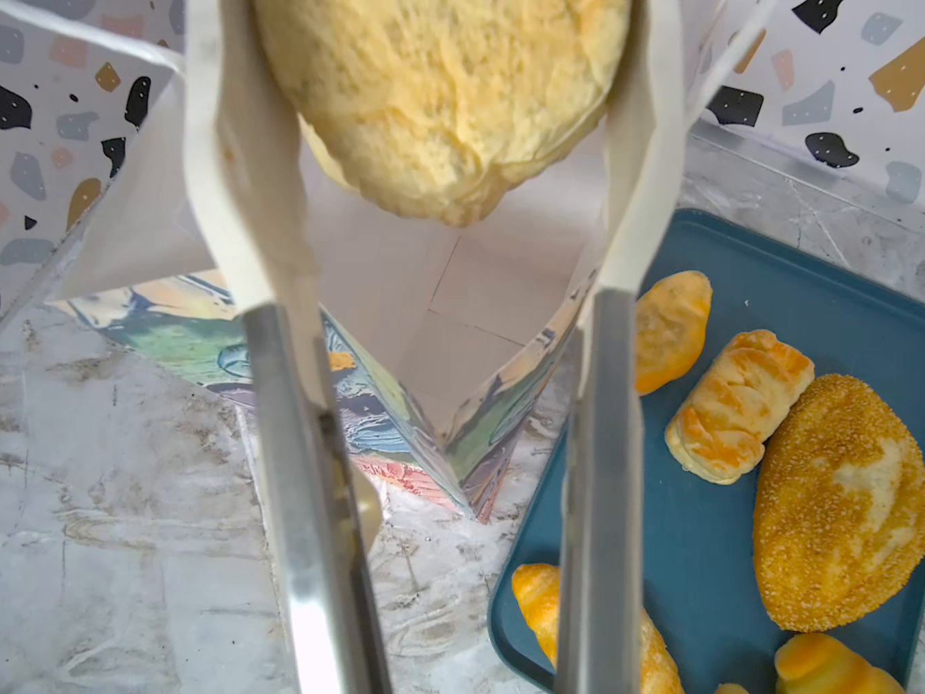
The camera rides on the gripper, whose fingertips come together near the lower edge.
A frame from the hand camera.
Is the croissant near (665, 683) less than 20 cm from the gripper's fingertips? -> No
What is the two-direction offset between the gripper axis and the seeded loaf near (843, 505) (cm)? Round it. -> Right by 23 cm, down by 9 cm
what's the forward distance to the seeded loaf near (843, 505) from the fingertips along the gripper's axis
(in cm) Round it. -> 17 cm
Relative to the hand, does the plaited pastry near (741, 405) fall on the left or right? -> Right
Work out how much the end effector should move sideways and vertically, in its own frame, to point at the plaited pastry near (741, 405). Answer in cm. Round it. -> Right by 18 cm, down by 5 cm
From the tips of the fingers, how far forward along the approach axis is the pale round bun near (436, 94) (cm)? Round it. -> 3 cm
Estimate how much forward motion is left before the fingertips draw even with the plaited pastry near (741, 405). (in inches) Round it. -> 9 in
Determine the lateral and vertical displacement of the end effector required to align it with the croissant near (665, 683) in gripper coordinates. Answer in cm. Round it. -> Right by 12 cm, down by 18 cm
